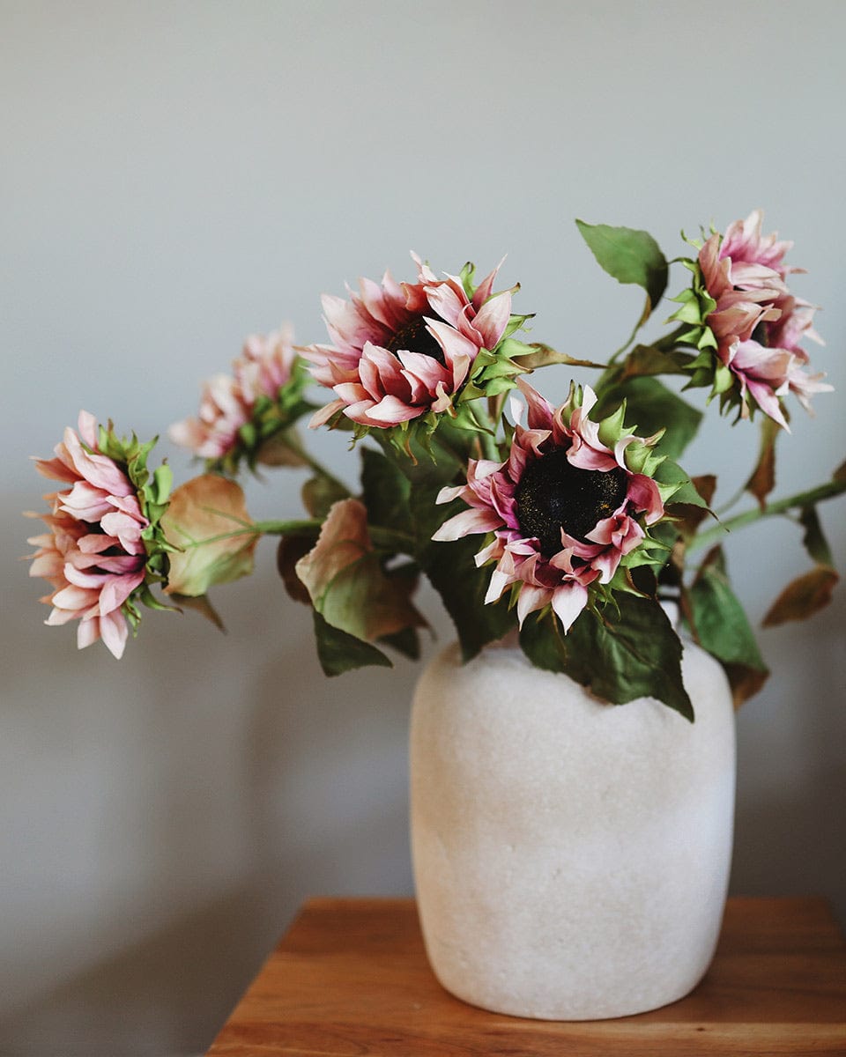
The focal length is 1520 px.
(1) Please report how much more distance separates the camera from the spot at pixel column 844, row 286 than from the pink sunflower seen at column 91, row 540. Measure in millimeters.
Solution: About 274 millimeters
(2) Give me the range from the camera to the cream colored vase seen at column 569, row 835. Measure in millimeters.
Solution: About 875 millimeters
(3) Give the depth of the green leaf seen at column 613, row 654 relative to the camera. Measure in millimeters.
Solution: About 855 millimeters
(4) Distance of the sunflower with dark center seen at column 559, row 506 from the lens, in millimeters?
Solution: About 769 millimeters
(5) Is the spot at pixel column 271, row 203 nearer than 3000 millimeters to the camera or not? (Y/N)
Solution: Y
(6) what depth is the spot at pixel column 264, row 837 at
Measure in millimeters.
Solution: About 1180 millimeters
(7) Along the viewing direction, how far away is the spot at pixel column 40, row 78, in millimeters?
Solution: About 1161 millimeters
